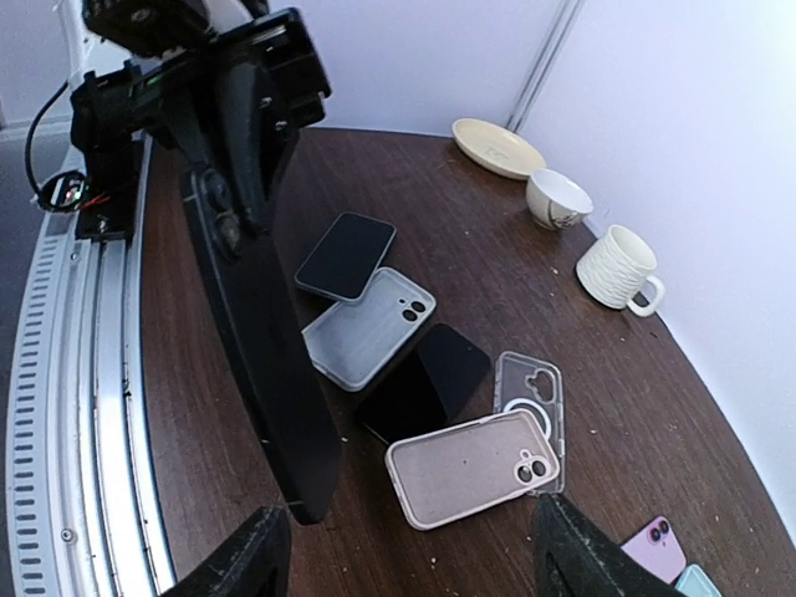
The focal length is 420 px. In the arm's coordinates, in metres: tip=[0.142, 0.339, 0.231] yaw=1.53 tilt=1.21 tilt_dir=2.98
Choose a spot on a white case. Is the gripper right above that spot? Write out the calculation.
White case: at (352, 341)
Going straight down, the gripper lands at: (316, 587)
Offset right in the image ≈ 0.012 m
Offset up in the image ≈ 0.221 m
Image right, in the arm's axes = (cos(yaw), sin(yaw)) = (cos(1.53), sin(1.53)) = (0.041, 0.999)
Image up, in the arm's axes = (-sin(yaw), cos(yaw)) = (-0.999, 0.041)
Move = offset right × image right + offset up × image up = 0.012 × (0.041, 0.999) + 0.221 × (-0.999, 0.041) = (-0.220, 0.021) m
Goal = tip + move = (0.142, 0.339) + (-0.220, 0.021) = (-0.078, 0.360) m
Distance to move = √((-0.220)² + 0.021²) = 0.221 m
Lined up (within 0.02 m)? 0.221 ≥ 0.02, so no
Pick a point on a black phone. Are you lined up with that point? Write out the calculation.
Black phone: at (341, 264)
Going straight down, the gripper lands at: (316, 587)
Offset right in the image ≈ -0.010 m (as if seen from straight overhead; perspective puts the point's pixel right of the landing spot)
Offset up in the image ≈ 0.309 m
Image right, in the arm's axes = (cos(yaw), sin(yaw)) = (cos(1.53), sin(1.53)) = (0.041, 0.999)
Image up, in the arm's axes = (-sin(yaw), cos(yaw)) = (-0.999, 0.041)
Move = offset right × image right + offset up × image up = -0.010 × (0.041, 0.999) + 0.309 × (-0.999, 0.041) = (-0.309, 0.003) m
Goal = tip + move = (0.142, 0.339) + (-0.309, 0.003) = (-0.167, 0.342) m
Distance to move = √((-0.309)² + 0.003²) = 0.309 m
Lined up (within 0.02 m)? 0.309 ≥ 0.02, so no
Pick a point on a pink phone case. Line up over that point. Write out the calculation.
Pink phone case: at (653, 547)
Going straight down, the gripper lands at: (316, 587)
Offset right in the image ≈ 0.325 m
Offset up in the image ≈ 0.018 m
Image right, in the arm's axes = (cos(yaw), sin(yaw)) = (cos(1.53), sin(1.53)) = (0.041, 0.999)
Image up, in the arm's axes = (-sin(yaw), cos(yaw)) = (-0.999, 0.041)
Move = offset right × image right + offset up × image up = 0.325 × (0.041, 0.999) + 0.018 × (-0.999, 0.041) = (-0.005, 0.325) m
Goal = tip + move = (0.142, 0.339) + (-0.005, 0.325) = (0.137, 0.664) m
Distance to move = √((-0.005)² + 0.325²) = 0.325 m
Already lined up (within 0.02 m)? 0.325 ≥ 0.02, so no
